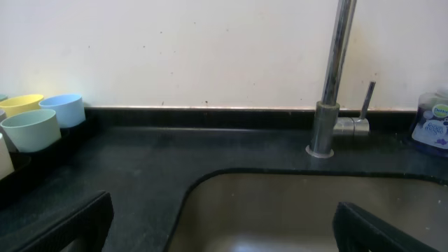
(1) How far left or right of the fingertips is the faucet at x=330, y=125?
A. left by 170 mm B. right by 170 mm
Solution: B. right by 170 mm
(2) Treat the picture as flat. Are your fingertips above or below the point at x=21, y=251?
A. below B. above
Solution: B. above
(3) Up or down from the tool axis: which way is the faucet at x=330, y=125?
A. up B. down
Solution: B. down
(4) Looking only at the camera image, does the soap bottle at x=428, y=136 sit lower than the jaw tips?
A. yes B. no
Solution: B. no
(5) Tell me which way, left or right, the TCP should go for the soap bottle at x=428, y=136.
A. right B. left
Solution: A. right
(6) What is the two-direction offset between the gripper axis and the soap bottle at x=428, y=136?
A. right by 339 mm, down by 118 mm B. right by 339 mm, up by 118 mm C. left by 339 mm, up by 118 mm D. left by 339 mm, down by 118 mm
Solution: A. right by 339 mm, down by 118 mm
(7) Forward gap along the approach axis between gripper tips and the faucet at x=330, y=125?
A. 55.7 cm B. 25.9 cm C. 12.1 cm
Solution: B. 25.9 cm
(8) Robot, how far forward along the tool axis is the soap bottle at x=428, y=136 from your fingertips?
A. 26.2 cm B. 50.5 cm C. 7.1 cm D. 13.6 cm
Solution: A. 26.2 cm
